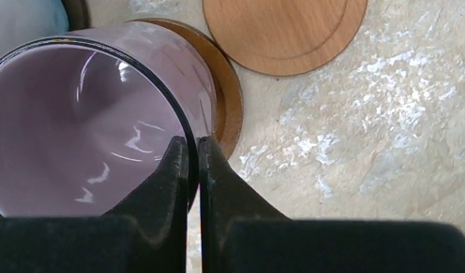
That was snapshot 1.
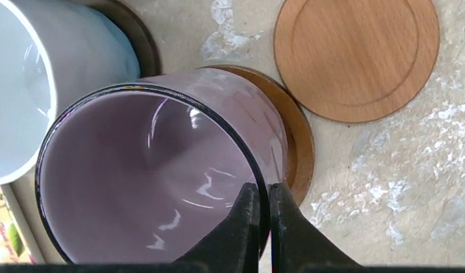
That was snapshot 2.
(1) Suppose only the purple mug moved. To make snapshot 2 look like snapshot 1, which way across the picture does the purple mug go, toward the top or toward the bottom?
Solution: Toward the top.
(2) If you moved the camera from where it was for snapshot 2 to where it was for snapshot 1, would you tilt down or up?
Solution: Down.
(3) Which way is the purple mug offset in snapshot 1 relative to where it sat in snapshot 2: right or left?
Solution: Left.
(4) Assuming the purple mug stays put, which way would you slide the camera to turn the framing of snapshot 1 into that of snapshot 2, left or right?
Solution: Left.
